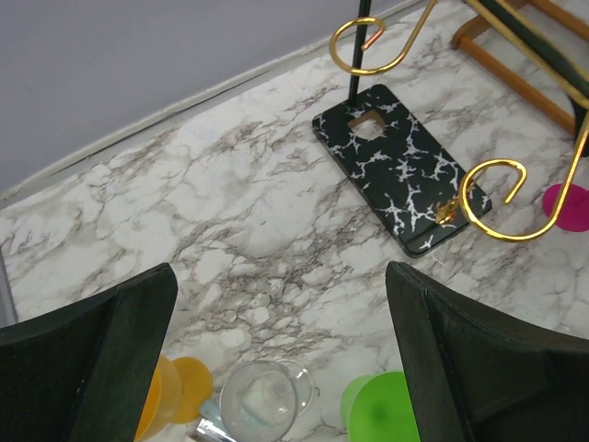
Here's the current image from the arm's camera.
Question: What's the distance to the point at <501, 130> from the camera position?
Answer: The camera is 55.2 cm from the point at <501, 130>.

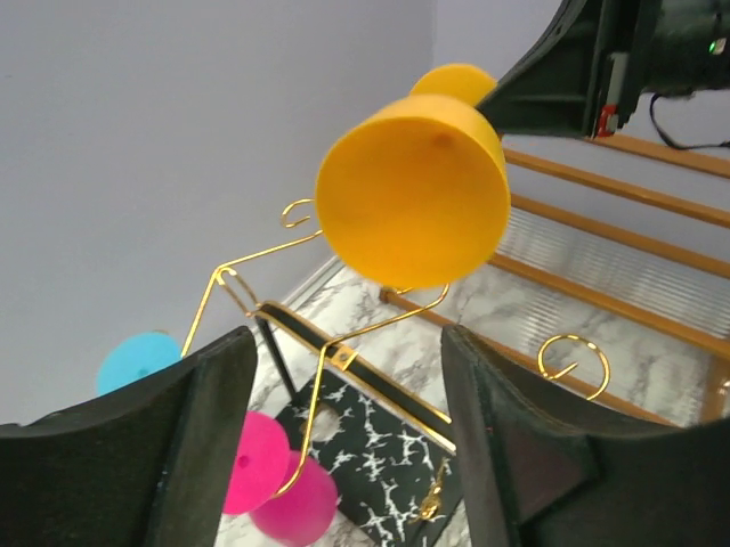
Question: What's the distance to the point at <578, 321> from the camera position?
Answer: The camera is 71.3 cm from the point at <578, 321>.

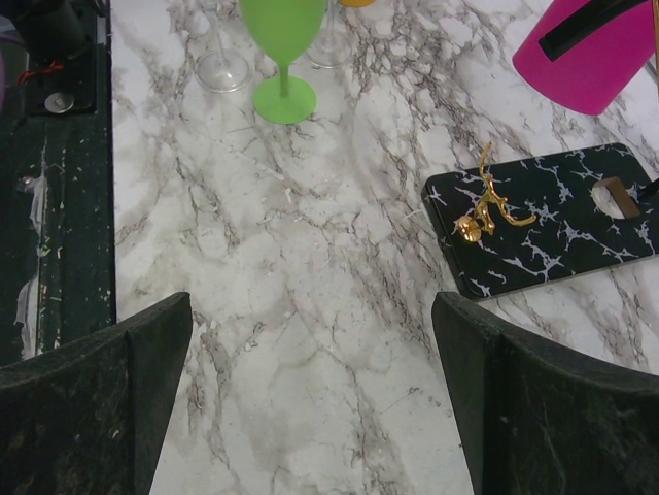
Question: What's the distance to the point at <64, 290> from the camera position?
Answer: The camera is 36.9 cm from the point at <64, 290>.

